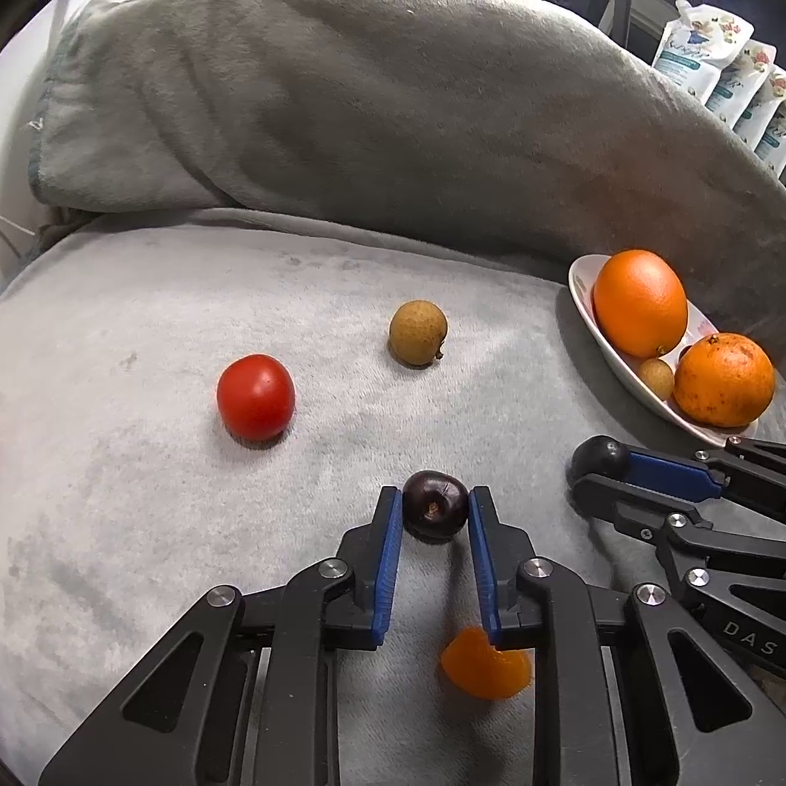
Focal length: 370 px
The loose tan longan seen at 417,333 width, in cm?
2.7 centimeters.

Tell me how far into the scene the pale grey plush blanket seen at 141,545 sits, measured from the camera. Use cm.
9.3 centimeters.

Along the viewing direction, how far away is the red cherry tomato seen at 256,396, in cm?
12.2 centimeters.

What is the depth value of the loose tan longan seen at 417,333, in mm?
165 millimeters.

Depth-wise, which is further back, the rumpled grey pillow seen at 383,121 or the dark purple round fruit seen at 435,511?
The rumpled grey pillow.

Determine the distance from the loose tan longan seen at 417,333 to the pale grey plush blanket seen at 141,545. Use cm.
14.5 centimeters.

